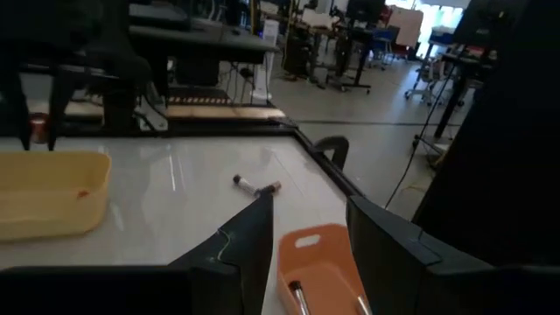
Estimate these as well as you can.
**Question:** Robot: what's my move to the orange tray at <319, 257> in my own frame, on all axes? I need it in cm.
**Answer:** 3.5 to the right, 17.5 down, 18.4 forward

